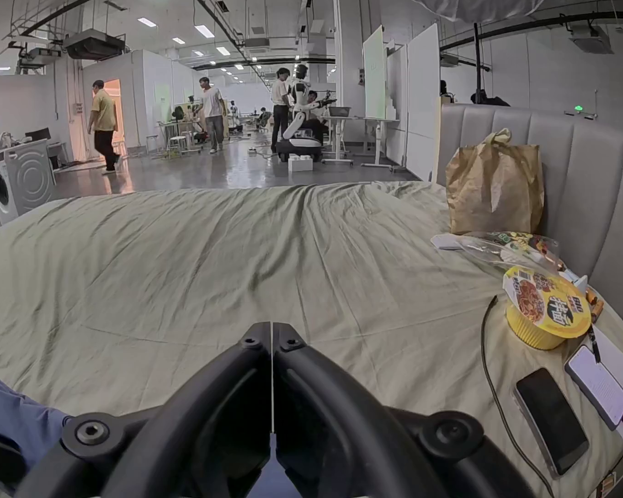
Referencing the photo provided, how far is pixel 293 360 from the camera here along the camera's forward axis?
0.083 metres

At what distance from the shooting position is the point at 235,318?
0.373 m

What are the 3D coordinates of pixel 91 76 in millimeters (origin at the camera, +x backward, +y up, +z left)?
(-4112, 4553, 5836)

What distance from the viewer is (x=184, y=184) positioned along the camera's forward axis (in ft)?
9.894

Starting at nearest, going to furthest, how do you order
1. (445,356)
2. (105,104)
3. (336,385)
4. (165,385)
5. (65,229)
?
1. (336,385)
2. (165,385)
3. (445,356)
4. (65,229)
5. (105,104)

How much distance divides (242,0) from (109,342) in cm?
792.5

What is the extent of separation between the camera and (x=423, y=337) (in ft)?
1.145

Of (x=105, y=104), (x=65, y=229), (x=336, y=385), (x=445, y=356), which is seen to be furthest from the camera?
(x=105, y=104)

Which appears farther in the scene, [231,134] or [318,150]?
[231,134]

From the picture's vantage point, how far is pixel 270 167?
370.7cm

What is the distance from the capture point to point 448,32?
18.449 feet

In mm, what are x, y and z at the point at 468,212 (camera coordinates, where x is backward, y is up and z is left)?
(-591, 79, -404)

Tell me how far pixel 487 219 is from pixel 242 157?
14.604 ft

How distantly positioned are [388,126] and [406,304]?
410.0 centimetres

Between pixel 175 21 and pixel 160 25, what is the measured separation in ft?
1.451

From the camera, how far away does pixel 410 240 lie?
60.1 centimetres

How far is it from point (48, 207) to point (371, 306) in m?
1.373

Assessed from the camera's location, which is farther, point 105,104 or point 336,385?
point 105,104

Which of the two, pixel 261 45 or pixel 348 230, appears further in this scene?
pixel 261 45

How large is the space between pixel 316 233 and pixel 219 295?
11.64 inches

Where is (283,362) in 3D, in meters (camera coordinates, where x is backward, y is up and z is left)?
(-0.086, -0.040, 0.009)

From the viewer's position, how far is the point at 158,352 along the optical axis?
29.5 centimetres

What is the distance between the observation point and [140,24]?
3951 millimetres
